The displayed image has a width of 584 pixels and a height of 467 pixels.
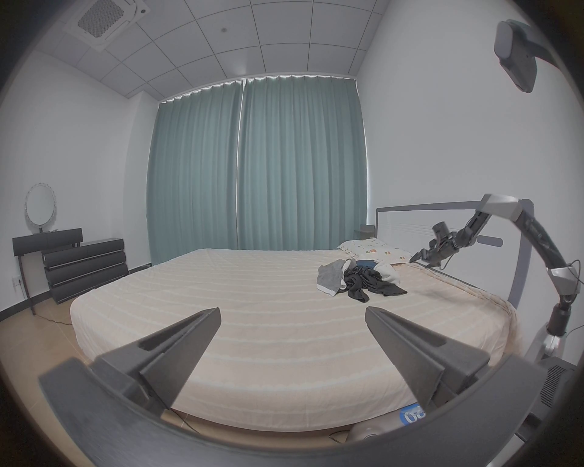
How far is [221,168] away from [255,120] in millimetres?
805

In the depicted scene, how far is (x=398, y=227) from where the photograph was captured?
4.036ft

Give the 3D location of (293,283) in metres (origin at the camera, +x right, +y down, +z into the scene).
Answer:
(0.012, 0.269, 0.836)

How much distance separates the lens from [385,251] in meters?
1.088

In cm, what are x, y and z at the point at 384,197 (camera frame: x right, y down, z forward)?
(98.0, -38.4, 149.6)

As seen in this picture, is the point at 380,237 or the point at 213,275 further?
the point at 380,237

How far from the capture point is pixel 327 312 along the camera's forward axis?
1.831 feet

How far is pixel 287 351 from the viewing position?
36.8 centimetres

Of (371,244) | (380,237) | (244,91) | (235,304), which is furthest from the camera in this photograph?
(244,91)

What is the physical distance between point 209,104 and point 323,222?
2456 mm

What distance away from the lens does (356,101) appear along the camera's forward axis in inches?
69.36

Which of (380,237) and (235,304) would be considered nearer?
(235,304)

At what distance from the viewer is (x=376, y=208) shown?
1.625m

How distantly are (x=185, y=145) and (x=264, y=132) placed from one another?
122.0 cm

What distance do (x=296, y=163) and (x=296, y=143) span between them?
27.7 centimetres

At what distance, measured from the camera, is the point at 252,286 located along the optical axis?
782 millimetres

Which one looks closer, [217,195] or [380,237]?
[380,237]

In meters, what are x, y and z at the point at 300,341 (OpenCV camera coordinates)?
(0.027, 0.318, 0.411)

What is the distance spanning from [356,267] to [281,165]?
5.217 feet

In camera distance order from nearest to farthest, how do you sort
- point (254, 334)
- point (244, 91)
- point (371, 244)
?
point (254, 334) → point (371, 244) → point (244, 91)

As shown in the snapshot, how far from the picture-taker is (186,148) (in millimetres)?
1887

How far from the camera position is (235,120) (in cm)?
183.5

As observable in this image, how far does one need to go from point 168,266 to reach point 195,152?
5.660 feet
